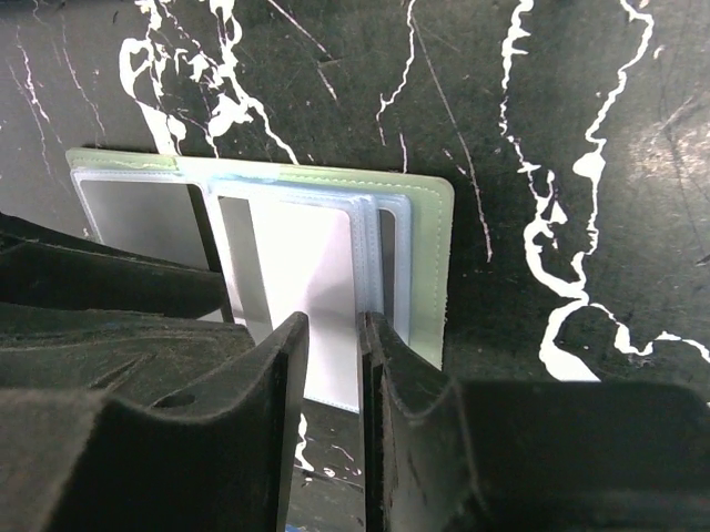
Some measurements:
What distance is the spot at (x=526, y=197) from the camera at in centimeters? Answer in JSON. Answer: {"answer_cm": 12.3}
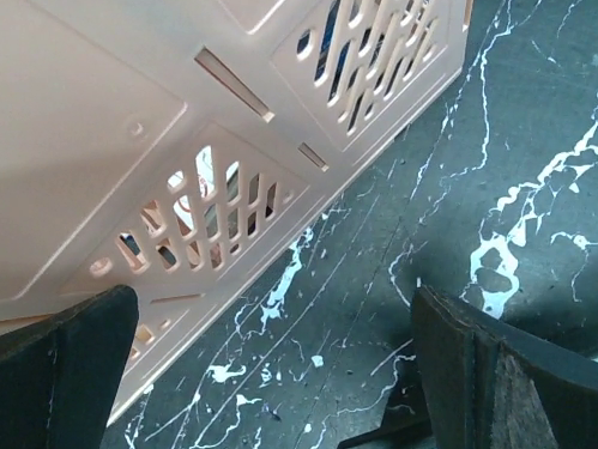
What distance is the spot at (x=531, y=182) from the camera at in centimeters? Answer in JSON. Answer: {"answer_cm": 22.7}
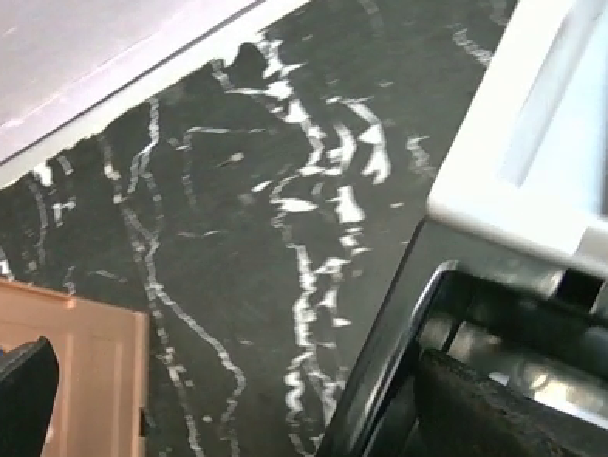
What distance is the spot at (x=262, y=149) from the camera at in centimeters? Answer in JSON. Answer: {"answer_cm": 24.3}
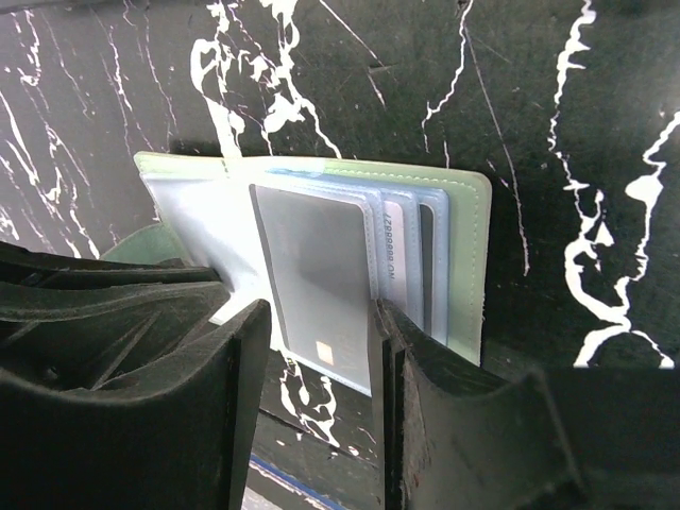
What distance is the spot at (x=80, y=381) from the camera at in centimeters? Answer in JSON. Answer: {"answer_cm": 16.8}
